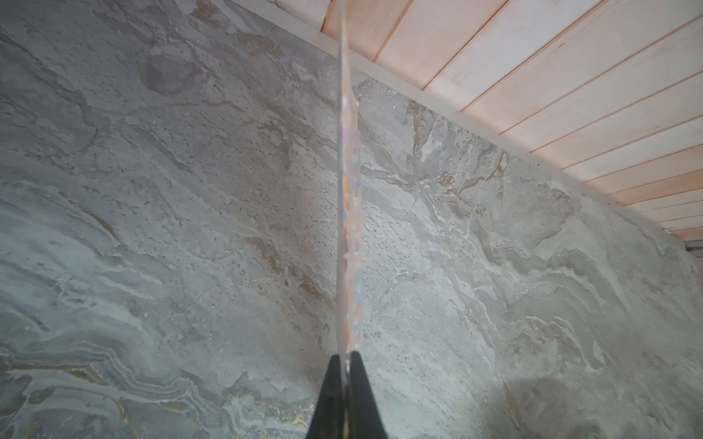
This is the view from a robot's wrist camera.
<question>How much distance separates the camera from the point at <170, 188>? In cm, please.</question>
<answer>17 cm</answer>
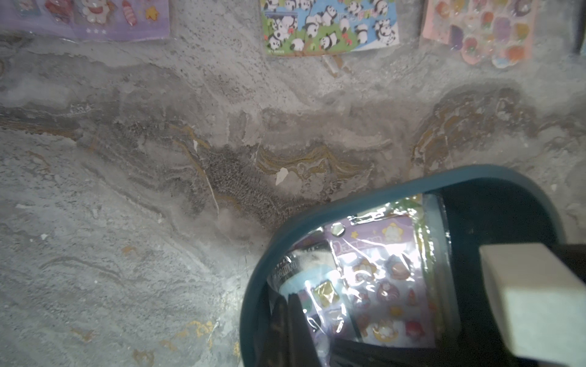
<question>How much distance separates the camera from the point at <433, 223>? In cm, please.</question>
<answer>14 cm</answer>
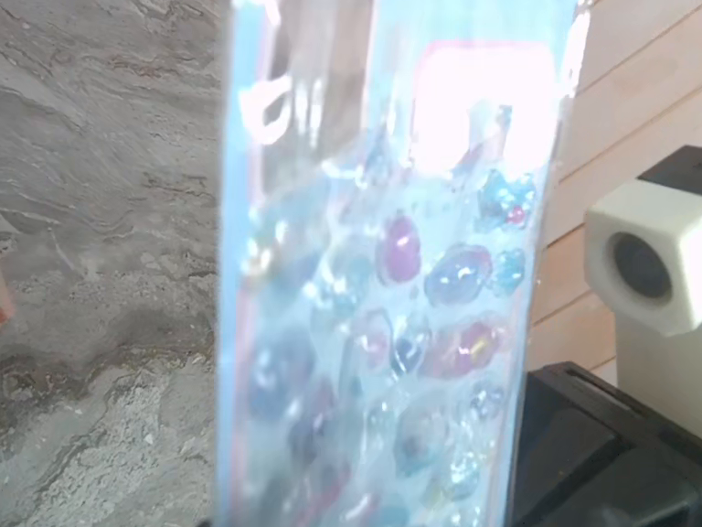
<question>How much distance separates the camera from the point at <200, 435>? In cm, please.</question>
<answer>43 cm</answer>
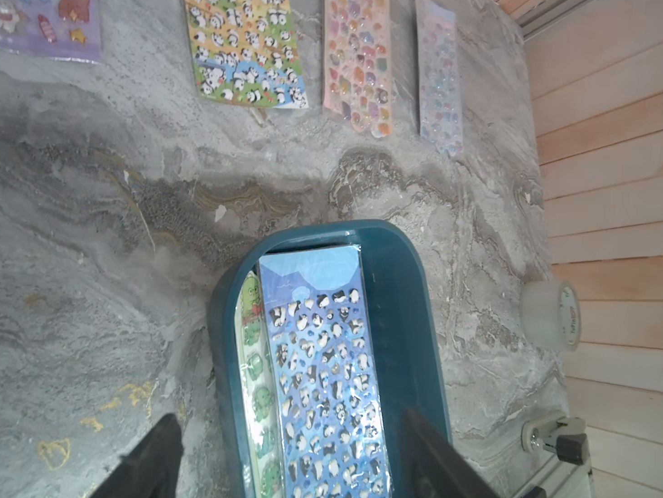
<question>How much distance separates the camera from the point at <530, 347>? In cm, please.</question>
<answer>50 cm</answer>
